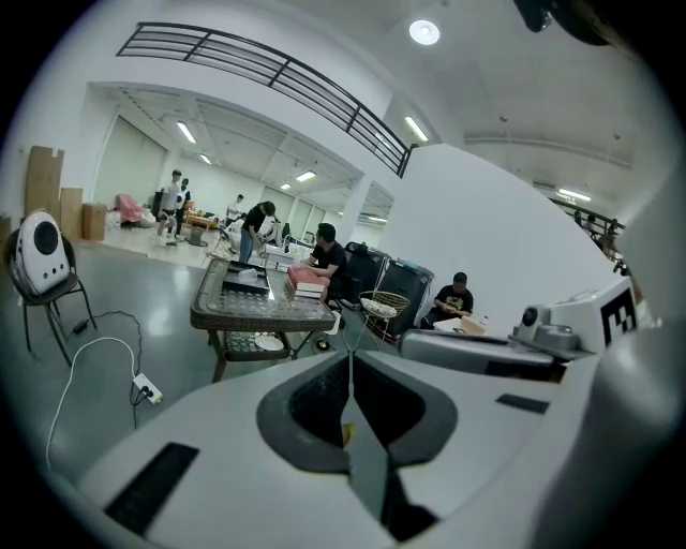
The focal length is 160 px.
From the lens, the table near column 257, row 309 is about 61 cm away.
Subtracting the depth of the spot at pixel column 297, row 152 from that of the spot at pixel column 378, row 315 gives -146 cm.
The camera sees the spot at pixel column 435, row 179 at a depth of 259 cm.
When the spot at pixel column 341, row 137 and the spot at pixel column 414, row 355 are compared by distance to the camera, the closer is the spot at pixel column 414, row 355.
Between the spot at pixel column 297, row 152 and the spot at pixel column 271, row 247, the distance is 225 cm.
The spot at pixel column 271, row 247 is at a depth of 266 cm.
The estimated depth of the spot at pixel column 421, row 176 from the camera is 284 cm.
